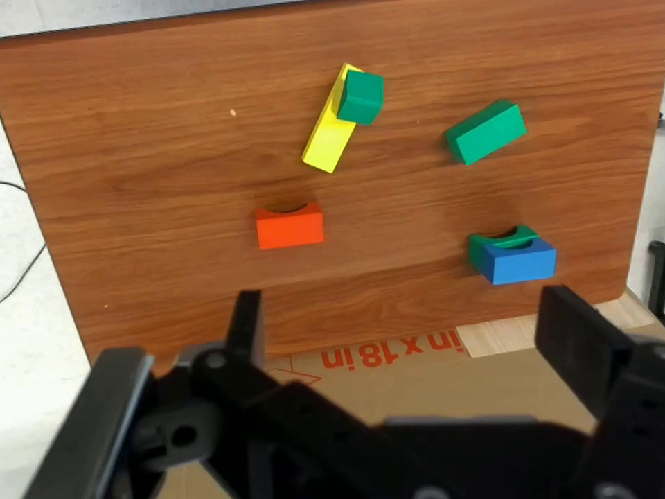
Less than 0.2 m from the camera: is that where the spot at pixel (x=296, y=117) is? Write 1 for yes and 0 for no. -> 0
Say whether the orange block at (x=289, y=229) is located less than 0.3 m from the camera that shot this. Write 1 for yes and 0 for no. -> 0
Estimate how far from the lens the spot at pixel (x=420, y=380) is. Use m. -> 0.519
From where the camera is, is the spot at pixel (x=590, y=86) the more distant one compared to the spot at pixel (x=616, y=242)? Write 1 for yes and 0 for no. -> 0
